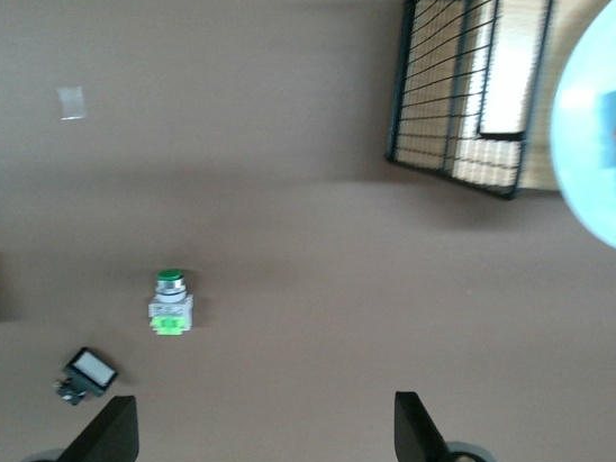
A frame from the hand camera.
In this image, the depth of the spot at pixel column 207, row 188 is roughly 44.4 cm.
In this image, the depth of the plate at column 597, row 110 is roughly 28.8 cm.
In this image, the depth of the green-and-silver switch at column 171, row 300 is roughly 44.3 cm.
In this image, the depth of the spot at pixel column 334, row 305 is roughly 48.3 cm.
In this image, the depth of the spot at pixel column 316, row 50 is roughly 42.0 cm.
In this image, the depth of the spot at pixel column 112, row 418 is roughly 12.9 cm.
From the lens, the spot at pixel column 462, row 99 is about 28.8 cm away.
